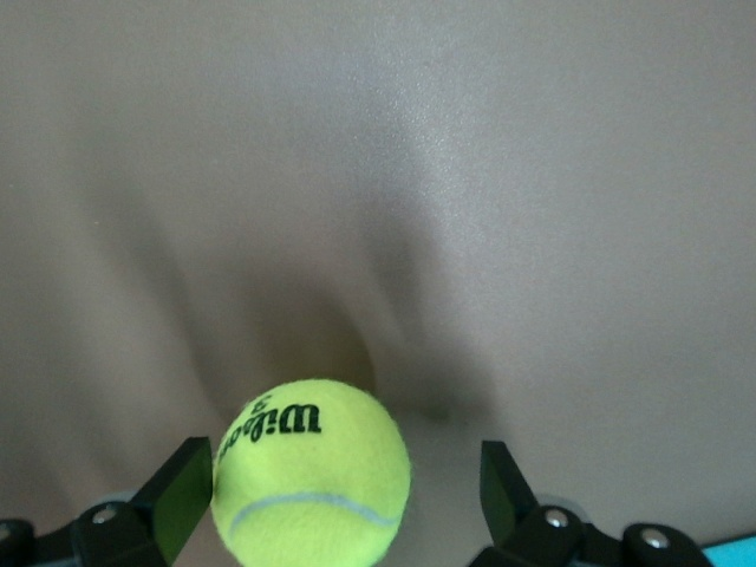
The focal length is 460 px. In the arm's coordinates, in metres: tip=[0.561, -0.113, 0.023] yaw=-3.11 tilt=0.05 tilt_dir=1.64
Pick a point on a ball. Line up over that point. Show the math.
Ball: pixel (312, 470)
Going straight down, the gripper lands at: (350, 451)
Error right in the image ≈ -0.009 m
Error up in the image ≈ 0.011 m (as if seen from straight overhead; perspective puts the point's pixel below the landing spot)
Image right, in the arm's axes = (cos(yaw), sin(yaw)) = (cos(-3.11), sin(-3.11)) = (-1.000, -0.032)
Image up, in the arm's axes = (-sin(yaw), cos(yaw)) = (0.032, -1.000)
Move = error right × image right + error up × image up = -0.009 × (-1.000, -0.032) + 0.011 × (0.032, -1.000) = (0.009, -0.011) m
Target = tip + move = (0.561, -0.113) + (0.009, -0.011) = (0.570, -0.124) m
Length of the move = √(0.009² + (-0.011)²) = 0.014 m
Already lined up (within 0.02 m)? 0.014 < 0.02, so yes
